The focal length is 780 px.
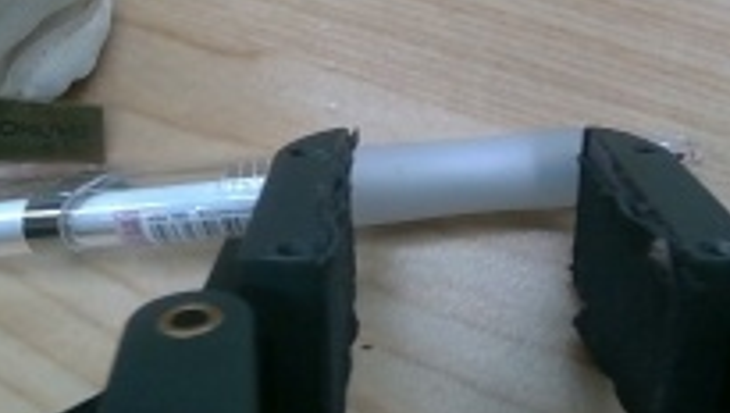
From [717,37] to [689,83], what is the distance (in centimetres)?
1.0

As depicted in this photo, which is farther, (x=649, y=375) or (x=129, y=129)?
(x=129, y=129)

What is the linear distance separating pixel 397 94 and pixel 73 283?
0.190ft

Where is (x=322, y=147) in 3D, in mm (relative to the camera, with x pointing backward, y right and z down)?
(-91, -5, -7)

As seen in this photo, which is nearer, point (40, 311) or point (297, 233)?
point (297, 233)

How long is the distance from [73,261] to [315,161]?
0.06 metres

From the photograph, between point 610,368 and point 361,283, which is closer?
point 610,368

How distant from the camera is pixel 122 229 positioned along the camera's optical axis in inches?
4.54

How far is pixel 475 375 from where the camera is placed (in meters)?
0.11

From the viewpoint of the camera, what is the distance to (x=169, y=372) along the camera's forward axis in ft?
0.20

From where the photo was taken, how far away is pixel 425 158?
104 millimetres

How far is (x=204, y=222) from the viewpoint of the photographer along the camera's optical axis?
0.325ft

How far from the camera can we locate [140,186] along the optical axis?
117mm

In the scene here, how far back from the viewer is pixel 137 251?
12.2 cm

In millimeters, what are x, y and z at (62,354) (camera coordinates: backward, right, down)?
(-117, -44, 21)

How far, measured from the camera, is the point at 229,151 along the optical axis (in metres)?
0.13

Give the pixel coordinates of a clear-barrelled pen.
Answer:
(186,204)
